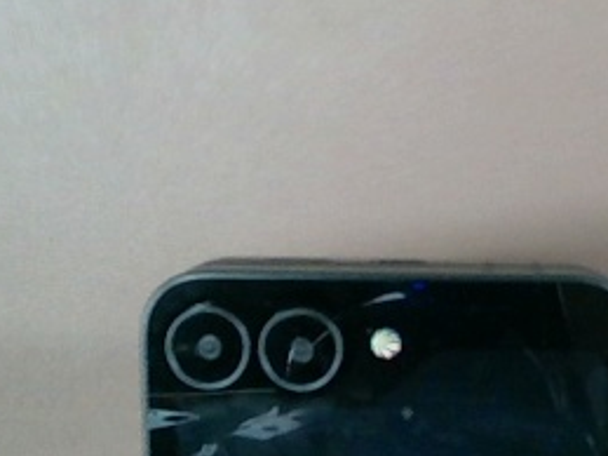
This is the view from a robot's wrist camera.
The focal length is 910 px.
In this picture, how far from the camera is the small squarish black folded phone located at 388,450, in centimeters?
The small squarish black folded phone located at 388,450 sits about 13.6 centimeters away.
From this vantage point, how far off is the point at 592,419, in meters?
The camera is 0.132 meters from the point at 592,419.
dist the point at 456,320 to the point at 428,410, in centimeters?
The distance is about 1.4 centimeters.
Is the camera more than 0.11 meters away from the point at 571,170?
Yes
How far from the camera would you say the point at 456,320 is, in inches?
It's 5.3 inches away.
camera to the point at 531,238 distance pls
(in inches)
That's 9.7 inches.
